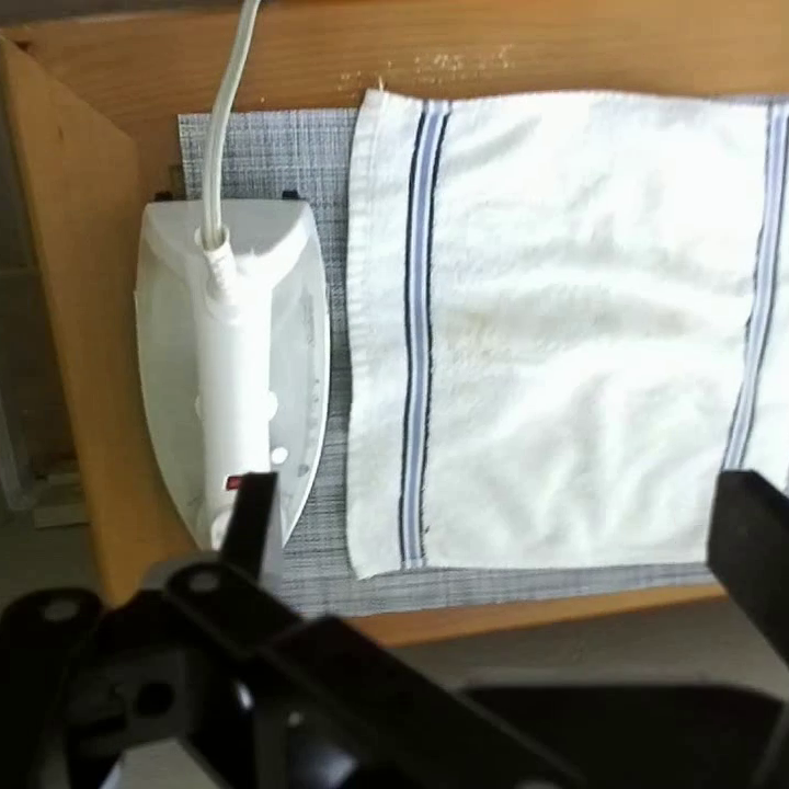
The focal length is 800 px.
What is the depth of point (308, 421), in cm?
47.4
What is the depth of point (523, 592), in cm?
57.3
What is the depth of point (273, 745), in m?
0.098
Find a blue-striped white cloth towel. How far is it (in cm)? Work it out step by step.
Pixel: (593, 253)
Edges: (597, 566), (599, 92)
Span in pixels = √((599 - 597)² + (566 - 92)²) = 474 px
Real span ≈ 31.5 cm
Distance from the camera = focal length × real span / span in pixels = 800 × 31.5 / 474 = 53.2 cm
